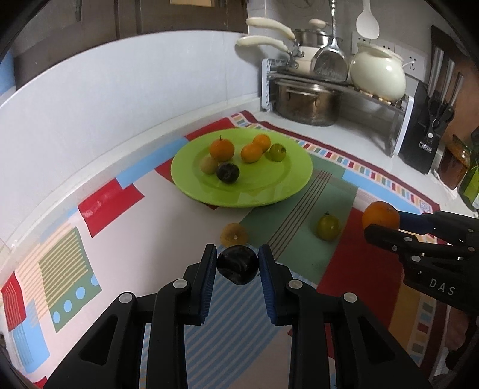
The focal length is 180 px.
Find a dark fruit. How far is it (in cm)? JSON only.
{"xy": [238, 264], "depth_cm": 10.6}
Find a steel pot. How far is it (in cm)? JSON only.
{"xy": [308, 103], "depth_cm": 39.1}
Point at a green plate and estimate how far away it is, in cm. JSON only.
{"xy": [265, 181], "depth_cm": 26.0}
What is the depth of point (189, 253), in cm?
18.8
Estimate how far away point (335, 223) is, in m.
0.180
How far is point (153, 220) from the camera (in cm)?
22.2
